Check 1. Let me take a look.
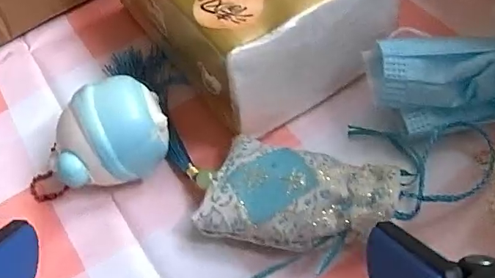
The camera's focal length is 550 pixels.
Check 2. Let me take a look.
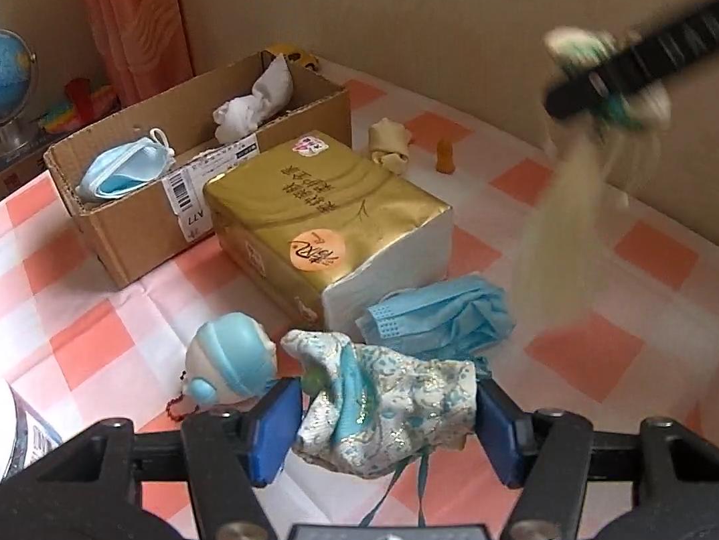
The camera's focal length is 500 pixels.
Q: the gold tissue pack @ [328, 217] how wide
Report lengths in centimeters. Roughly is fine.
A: 11 cm
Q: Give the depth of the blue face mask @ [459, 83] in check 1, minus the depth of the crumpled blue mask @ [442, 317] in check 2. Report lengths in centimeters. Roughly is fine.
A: -5 cm
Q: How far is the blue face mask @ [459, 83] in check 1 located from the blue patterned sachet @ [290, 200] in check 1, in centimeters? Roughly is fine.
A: 9 cm
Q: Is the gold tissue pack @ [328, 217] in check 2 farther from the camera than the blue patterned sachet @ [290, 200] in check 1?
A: yes
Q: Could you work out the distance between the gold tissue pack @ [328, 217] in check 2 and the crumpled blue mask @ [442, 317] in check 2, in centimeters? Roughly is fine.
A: 8 cm
